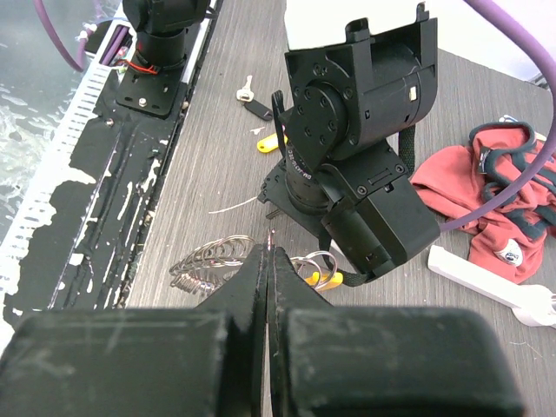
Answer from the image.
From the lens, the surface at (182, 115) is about 477mm away.
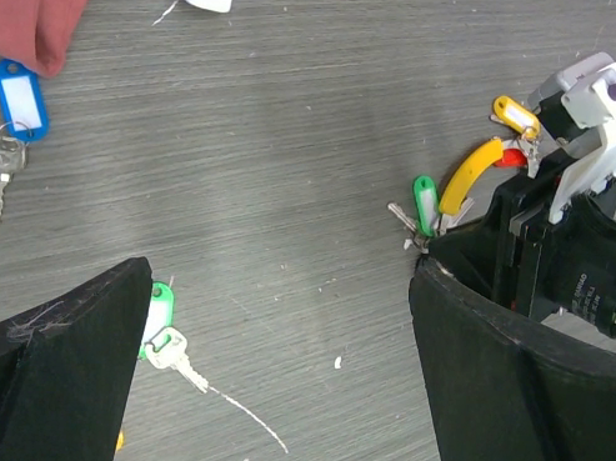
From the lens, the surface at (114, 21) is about 289mm away.
